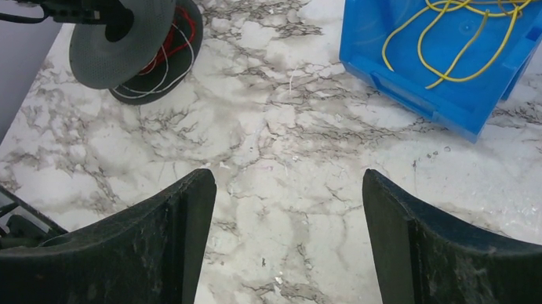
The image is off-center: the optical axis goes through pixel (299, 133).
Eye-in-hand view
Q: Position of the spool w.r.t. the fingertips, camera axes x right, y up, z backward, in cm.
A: (-25.9, 11.7, -32.1)
